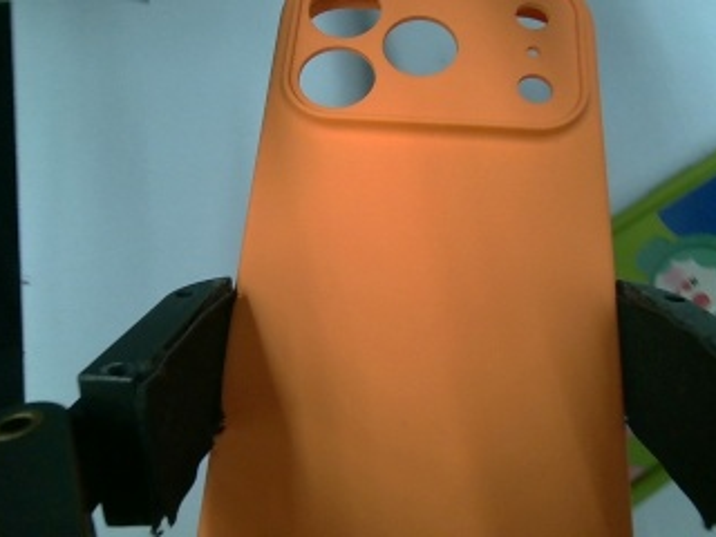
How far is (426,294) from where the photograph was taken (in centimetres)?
8.0

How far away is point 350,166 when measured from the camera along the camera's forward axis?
8.8 centimetres

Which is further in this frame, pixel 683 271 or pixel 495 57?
pixel 683 271

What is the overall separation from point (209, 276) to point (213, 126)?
58 mm

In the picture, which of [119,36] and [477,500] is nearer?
[477,500]

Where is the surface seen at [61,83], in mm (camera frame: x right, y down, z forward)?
(-116, -72, 192)

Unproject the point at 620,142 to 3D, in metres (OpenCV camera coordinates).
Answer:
(0.097, -0.047, 0.176)

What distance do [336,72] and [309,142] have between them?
0.367 feet

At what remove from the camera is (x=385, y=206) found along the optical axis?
85 millimetres

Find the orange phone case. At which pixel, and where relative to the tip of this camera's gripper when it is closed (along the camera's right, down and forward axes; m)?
[424,258], offset (-0.001, -0.008, -0.030)

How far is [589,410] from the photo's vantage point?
0.247ft

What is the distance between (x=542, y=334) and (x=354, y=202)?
0.039 meters

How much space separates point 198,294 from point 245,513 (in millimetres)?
34

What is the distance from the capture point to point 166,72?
0.191 m

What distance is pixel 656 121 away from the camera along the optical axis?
0.177 m

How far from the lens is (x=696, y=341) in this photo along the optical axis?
0.064 meters

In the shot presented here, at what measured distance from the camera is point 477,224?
0.084m
